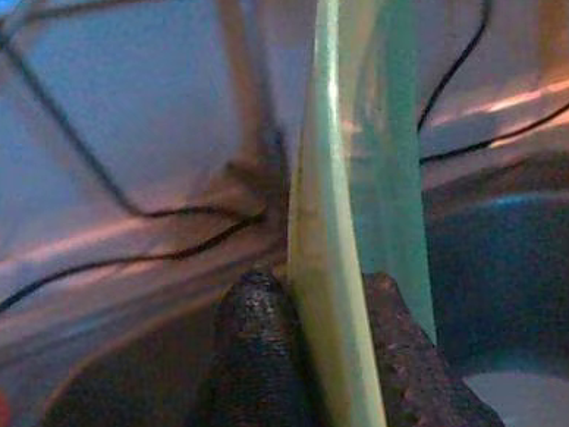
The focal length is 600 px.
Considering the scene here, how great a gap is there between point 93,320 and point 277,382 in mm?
380

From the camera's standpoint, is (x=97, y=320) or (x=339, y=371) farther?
(x=97, y=320)

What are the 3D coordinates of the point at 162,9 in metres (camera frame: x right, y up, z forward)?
(-0.088, 0.145, 0.435)

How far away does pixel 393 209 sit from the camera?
19.0cm

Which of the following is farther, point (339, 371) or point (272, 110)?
point (272, 110)

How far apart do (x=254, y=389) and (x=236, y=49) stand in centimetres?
42.8

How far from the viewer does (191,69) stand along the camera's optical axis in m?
0.457

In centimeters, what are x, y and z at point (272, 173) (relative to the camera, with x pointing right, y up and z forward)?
(-1.1, 3.0, 47.9)

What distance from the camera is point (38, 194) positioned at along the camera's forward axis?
17.09 inches

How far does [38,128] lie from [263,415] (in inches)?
15.80

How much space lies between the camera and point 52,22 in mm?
400

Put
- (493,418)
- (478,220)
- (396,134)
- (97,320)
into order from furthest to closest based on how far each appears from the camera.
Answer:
(478,220) > (97,320) > (396,134) > (493,418)

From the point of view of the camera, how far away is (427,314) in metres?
0.213

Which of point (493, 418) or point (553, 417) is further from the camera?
point (553, 417)

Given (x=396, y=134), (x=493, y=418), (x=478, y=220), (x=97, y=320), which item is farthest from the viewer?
(x=478, y=220)

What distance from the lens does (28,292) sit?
447 mm

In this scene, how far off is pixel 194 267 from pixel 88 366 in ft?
0.397

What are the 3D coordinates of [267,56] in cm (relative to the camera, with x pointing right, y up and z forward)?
(-1.4, 12.0, 47.2)

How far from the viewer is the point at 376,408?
6.3 centimetres

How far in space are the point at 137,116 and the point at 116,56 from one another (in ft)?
0.149

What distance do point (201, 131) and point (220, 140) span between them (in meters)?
0.017

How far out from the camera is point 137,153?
1.506 feet

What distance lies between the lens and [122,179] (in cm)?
46.0
